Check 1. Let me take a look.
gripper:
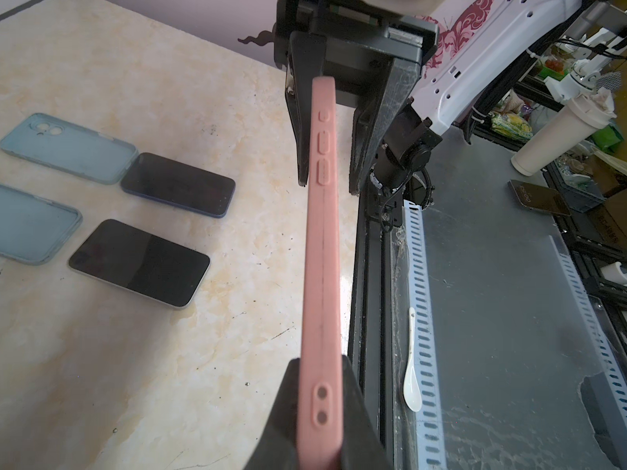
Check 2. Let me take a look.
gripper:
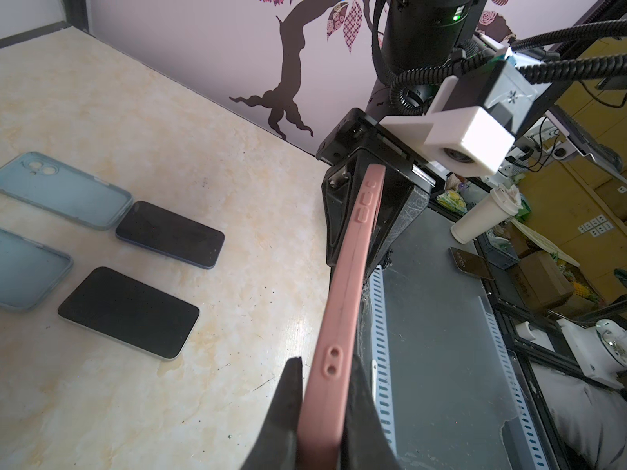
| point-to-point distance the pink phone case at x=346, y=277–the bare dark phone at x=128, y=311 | 35.9 centimeters |
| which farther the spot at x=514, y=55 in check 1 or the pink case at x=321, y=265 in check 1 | the spot at x=514, y=55 in check 1 |
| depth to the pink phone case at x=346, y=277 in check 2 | 9.3 centimeters |
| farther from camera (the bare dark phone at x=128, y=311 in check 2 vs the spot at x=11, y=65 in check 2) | the spot at x=11, y=65 in check 2 |
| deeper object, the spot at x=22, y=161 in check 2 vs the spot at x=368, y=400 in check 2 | the spot at x=22, y=161 in check 2 |
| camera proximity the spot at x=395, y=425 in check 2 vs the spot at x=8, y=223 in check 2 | the spot at x=8, y=223 in check 2 |
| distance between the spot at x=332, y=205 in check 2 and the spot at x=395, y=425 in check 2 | 38.6 centimeters |
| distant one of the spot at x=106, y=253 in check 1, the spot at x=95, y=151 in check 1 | the spot at x=95, y=151 in check 1 |
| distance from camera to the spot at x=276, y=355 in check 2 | 40.5 centimeters |
